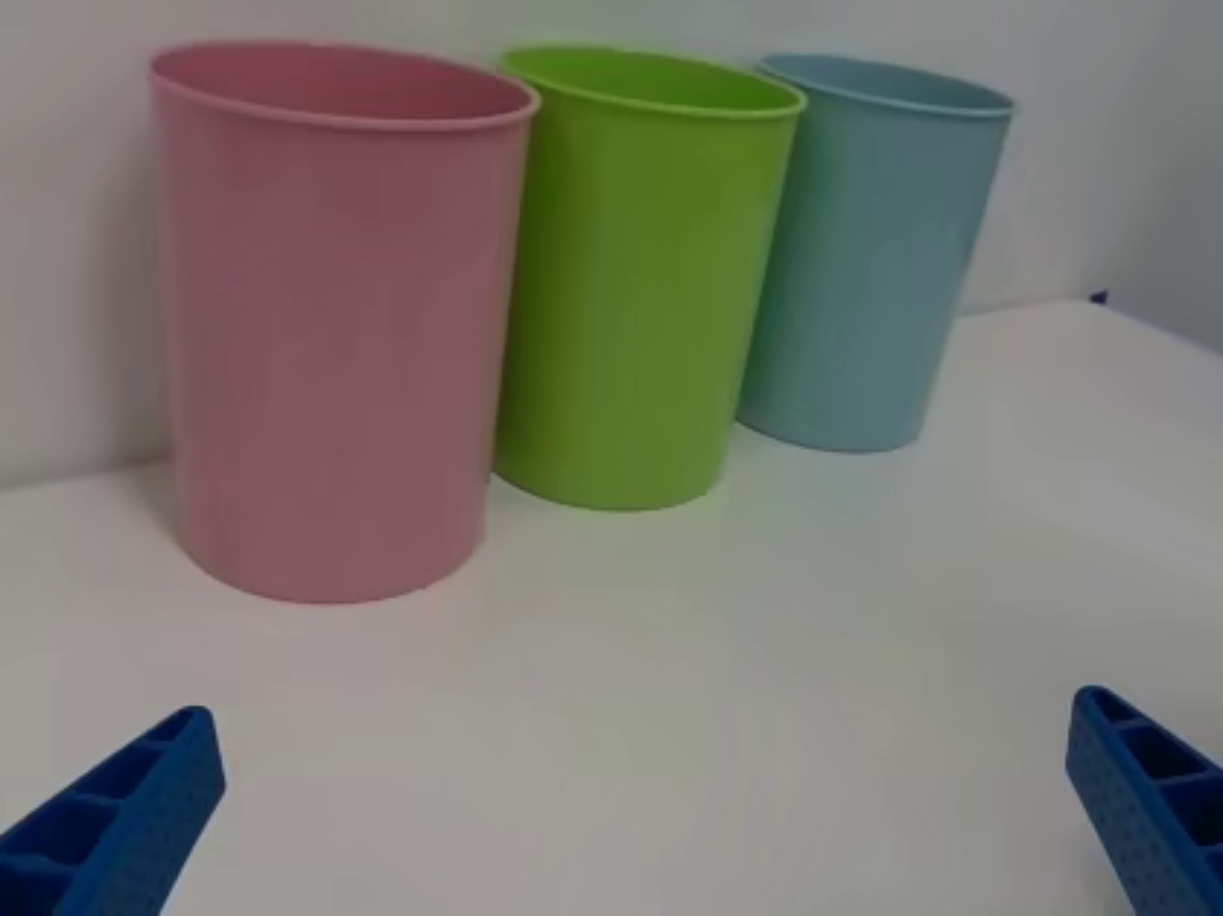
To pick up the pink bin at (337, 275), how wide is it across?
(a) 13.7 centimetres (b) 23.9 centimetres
(a)

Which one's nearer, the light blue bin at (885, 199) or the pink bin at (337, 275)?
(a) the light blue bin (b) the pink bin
(b)

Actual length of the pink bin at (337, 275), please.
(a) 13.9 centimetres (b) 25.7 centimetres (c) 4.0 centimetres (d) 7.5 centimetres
(b)

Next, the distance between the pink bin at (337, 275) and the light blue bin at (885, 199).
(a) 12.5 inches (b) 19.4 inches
(a)

